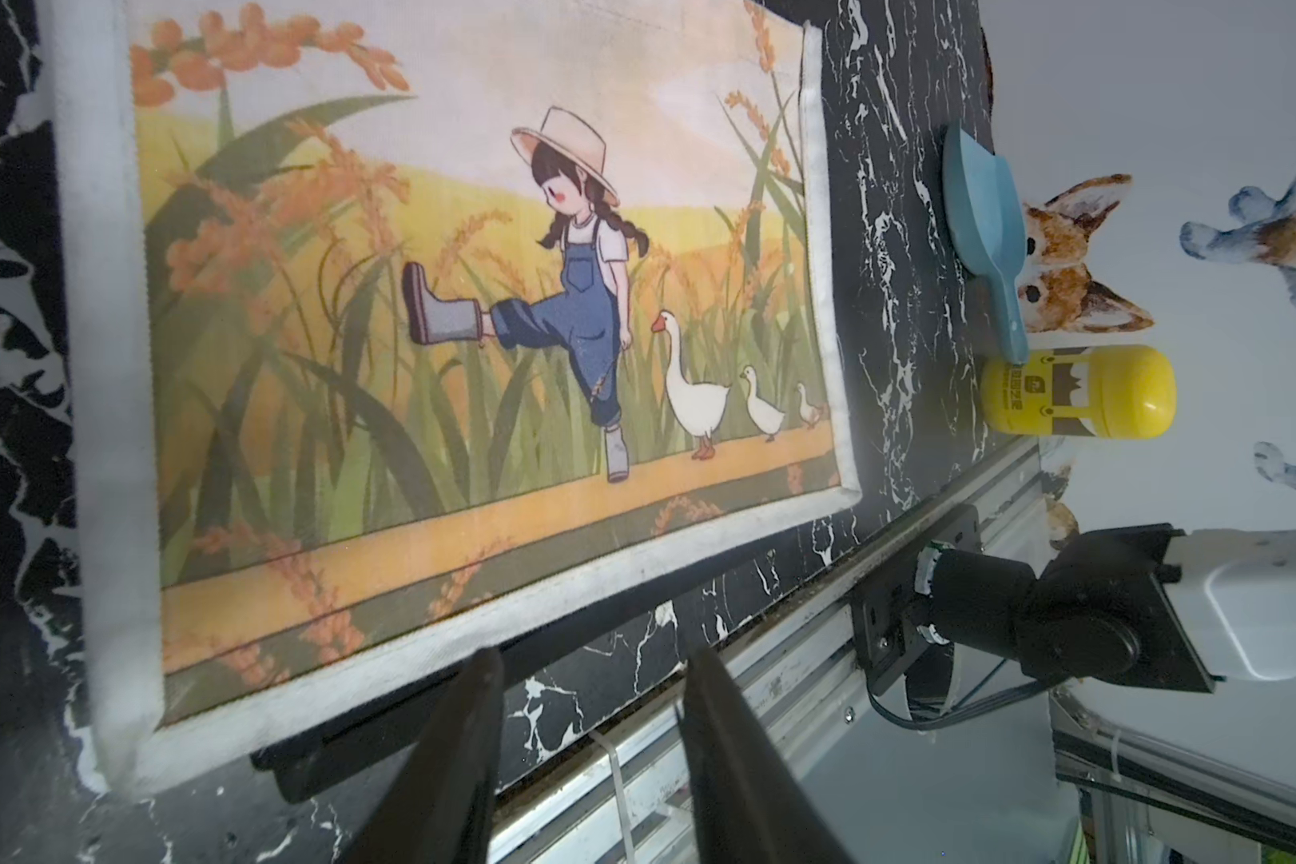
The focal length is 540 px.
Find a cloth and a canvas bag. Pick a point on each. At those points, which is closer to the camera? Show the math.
Cloth: pixel (574, 322), depth ≈ 21.2 cm
Canvas bag: pixel (351, 506), depth ≈ 15.8 cm
Depths: 15.8 < 21.2
Closer: canvas bag
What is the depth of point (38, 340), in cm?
13.9
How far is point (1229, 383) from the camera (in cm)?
47.7
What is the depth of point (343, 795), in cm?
17.7
